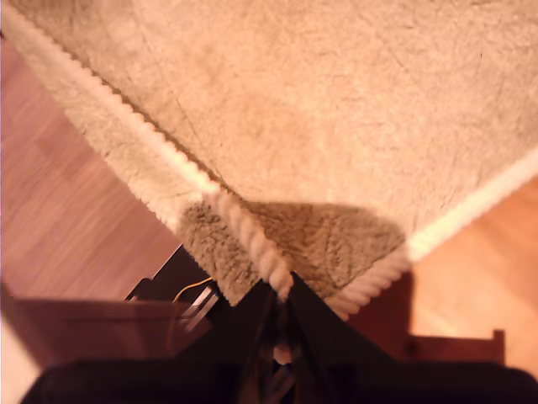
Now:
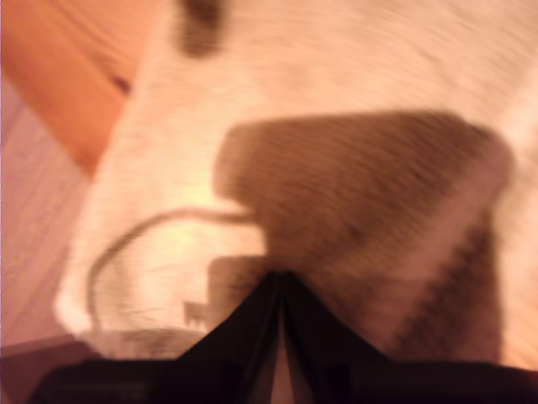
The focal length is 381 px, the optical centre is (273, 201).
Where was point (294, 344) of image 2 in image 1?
on the gripper
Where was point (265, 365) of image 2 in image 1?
on the gripper
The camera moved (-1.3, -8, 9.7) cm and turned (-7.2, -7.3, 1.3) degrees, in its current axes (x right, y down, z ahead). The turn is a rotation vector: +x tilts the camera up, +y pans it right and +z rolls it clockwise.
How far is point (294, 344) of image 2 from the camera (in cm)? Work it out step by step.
Match in image 1: it moves with the camera, so can't triangulate
Estimated depth ≈ 10.2 cm
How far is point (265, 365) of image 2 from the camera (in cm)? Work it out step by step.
Match in image 1: it moves with the camera, so can't triangulate
Estimated depth ≈ 9.8 cm
